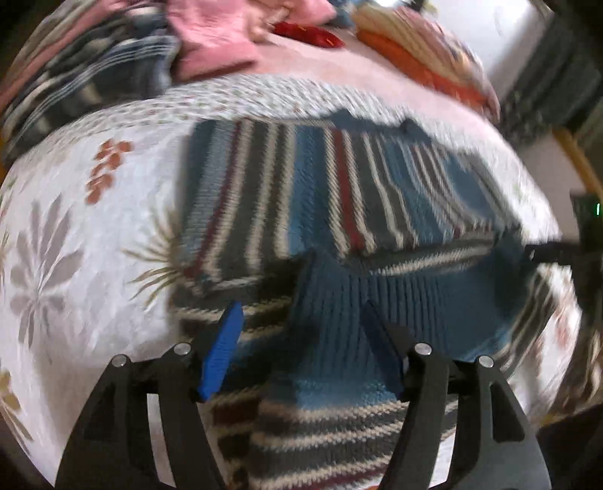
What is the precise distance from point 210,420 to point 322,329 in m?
0.095

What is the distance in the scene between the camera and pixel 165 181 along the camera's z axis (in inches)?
7.33

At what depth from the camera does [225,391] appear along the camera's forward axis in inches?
4.61

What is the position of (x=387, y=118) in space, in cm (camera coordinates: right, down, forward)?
(14.1, -21.6, 32.5)

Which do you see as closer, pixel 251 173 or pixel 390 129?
pixel 251 173

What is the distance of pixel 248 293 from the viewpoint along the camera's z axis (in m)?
0.150

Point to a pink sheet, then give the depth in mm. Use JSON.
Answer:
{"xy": [339, 71], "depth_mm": 410}

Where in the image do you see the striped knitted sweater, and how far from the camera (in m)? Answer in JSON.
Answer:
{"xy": [339, 196], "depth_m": 0.196}

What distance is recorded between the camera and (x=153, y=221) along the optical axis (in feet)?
0.548

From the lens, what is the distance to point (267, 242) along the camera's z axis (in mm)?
167

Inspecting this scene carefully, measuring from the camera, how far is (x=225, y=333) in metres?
0.090

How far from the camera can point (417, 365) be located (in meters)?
0.068

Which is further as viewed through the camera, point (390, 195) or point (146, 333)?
point (390, 195)

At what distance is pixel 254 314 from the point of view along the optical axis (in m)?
0.145

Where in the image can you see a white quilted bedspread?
(75,210)

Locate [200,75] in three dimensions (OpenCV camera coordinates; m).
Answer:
(-0.168, -0.281, 0.271)

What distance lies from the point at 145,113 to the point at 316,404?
36.9 cm

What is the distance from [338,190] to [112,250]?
20.6cm

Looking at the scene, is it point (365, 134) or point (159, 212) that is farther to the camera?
point (365, 134)

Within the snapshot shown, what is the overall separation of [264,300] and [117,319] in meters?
0.117
